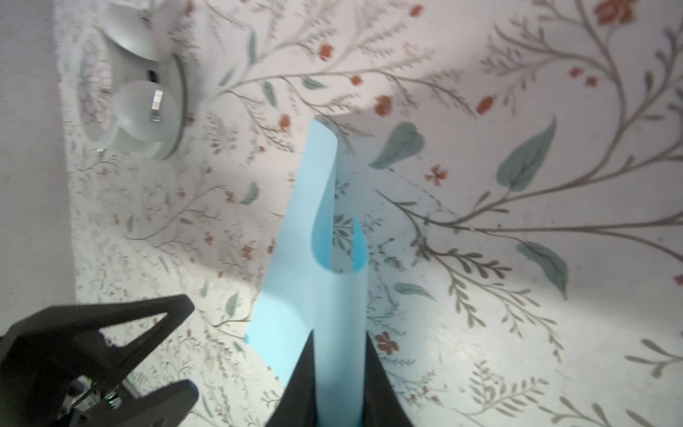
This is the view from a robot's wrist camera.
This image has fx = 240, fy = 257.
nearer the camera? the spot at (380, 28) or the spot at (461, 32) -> the spot at (461, 32)
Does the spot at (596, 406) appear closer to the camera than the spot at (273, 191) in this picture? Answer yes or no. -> yes
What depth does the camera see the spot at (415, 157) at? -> 13.4 centimetres
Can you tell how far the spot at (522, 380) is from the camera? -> 11.7 centimetres
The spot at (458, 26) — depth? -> 11.9 centimetres
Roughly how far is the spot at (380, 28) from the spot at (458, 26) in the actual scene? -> 4.3 centimetres
